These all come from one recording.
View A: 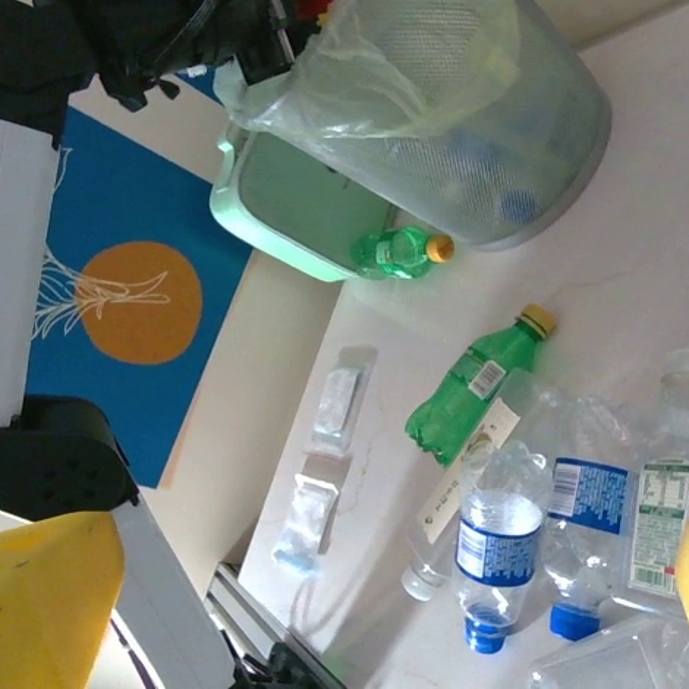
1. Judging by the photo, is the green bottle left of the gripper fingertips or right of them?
right
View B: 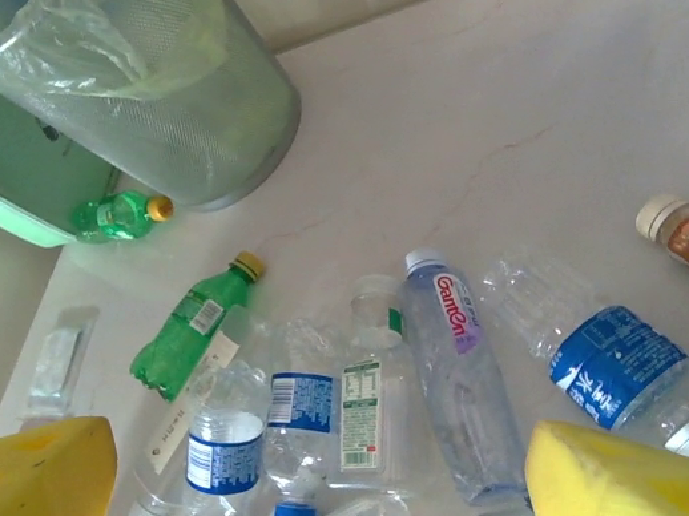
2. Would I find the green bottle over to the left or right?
left
